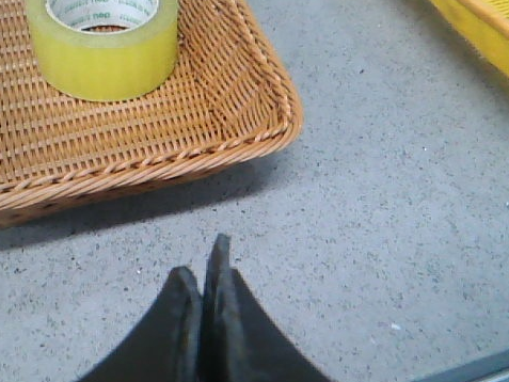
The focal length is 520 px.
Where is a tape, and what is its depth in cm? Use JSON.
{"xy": [94, 65], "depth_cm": 36.4}
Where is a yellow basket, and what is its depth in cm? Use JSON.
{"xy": [506, 24], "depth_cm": 38.1}
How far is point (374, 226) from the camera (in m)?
0.356
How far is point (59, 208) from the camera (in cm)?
33.9
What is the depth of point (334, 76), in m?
0.447
